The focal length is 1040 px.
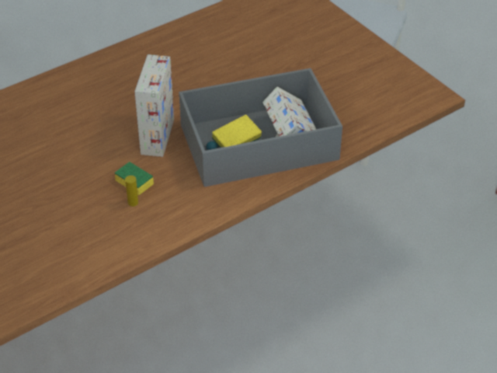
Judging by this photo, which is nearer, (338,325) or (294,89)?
(294,89)

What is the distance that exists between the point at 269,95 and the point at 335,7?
0.565 m

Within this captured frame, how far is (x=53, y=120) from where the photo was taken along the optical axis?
2.931 meters

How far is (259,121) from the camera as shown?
9.590ft

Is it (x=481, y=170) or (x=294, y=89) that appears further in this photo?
(x=481, y=170)

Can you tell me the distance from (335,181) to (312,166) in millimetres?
1112

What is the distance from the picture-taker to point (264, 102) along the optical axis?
287.7 cm

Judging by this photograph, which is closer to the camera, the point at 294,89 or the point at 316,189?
the point at 294,89

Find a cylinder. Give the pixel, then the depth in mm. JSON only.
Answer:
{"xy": [131, 190], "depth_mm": 2644}

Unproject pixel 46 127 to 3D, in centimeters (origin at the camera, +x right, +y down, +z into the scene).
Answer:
(-56.8, -16.7, 291.0)

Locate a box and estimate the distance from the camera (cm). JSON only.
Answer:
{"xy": [287, 113], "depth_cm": 278.5}

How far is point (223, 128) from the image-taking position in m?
2.819

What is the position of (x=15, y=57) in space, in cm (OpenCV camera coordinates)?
(-99.7, -55.4, 444.5)

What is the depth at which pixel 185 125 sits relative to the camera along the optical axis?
2828 mm

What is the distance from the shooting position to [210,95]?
2863 millimetres

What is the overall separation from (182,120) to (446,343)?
3.865 ft

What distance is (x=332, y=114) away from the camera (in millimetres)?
2768

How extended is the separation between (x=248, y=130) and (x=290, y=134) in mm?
161

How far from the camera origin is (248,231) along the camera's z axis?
12.171 feet
